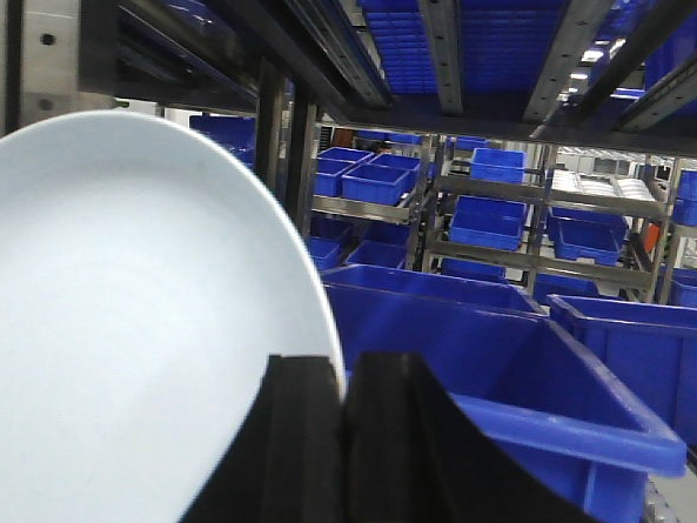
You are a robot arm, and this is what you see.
<question>Please report the distance between the lens and the open blue bin located at (x=516, y=383). Use centimeters.</question>
<answer>74.3</answer>
<question>At which pixel can you see the plate, and how far away, in centimeters?</question>
<answer>(x=118, y=348), 16.0 centimeters</answer>
